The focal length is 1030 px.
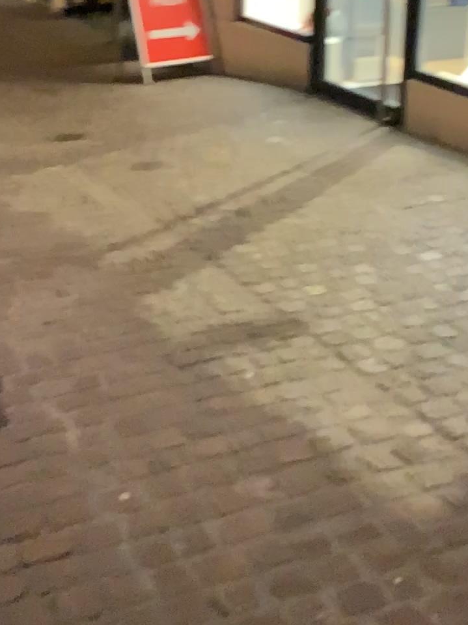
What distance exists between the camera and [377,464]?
2.64 meters

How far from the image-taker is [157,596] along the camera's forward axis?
2165 mm

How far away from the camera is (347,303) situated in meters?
3.61

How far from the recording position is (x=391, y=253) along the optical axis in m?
4.07

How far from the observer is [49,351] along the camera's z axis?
3.28 m

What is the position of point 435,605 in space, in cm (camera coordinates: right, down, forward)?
(40, 58, 212)

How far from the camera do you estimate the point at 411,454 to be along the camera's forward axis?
8.78ft

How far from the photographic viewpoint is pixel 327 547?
231 centimetres

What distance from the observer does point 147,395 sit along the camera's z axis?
2.99 metres

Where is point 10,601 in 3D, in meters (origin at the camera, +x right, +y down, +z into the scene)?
(-0.45, 0.57, 2.16)

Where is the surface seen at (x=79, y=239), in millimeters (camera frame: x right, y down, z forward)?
(-648, -306, 4296)

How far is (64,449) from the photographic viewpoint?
8.94ft
